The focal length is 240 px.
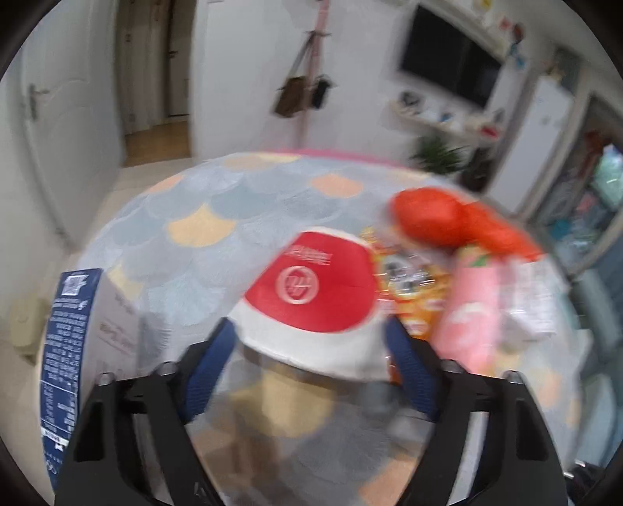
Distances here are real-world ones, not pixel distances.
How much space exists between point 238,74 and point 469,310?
162.4cm

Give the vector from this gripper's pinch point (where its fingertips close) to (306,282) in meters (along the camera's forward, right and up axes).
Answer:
(0.005, -0.003, 0.021)

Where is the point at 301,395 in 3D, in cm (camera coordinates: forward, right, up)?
(12.3, -0.6, -7.9)

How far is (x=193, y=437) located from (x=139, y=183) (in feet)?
6.301

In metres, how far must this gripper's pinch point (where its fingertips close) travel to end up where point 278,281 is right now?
0.029

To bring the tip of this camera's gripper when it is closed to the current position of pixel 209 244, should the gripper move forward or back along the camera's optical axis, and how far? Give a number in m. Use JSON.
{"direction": "forward", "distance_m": 0.051}

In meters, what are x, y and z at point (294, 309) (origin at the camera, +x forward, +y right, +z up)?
(0.127, -0.010, -0.028)

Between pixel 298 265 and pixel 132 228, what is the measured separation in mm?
165

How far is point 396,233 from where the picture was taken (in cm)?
22.3

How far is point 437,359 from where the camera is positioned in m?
0.076

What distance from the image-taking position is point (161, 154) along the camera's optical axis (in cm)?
169.0

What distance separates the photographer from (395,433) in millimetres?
111

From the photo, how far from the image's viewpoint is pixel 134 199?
0.199 metres

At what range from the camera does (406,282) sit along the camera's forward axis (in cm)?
17.0

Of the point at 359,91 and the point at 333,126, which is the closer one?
the point at 359,91

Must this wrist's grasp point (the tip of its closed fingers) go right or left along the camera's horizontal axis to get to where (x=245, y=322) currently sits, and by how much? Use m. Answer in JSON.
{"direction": "left", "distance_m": 0.036}

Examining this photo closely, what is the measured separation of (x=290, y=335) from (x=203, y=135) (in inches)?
67.18

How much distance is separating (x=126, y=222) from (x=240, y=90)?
1.472m

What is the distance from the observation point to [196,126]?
1.309m

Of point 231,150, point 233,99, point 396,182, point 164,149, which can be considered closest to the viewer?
point 396,182

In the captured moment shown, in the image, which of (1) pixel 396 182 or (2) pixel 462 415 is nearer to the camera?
(2) pixel 462 415

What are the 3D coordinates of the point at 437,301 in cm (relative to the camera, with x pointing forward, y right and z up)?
(15.8, 9.3, -3.2)

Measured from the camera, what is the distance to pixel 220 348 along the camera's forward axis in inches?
3.63

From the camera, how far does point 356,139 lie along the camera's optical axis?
1.657 m

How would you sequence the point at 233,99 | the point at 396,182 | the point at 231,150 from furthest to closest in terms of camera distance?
the point at 231,150 > the point at 233,99 > the point at 396,182

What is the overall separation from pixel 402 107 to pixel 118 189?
2264 mm
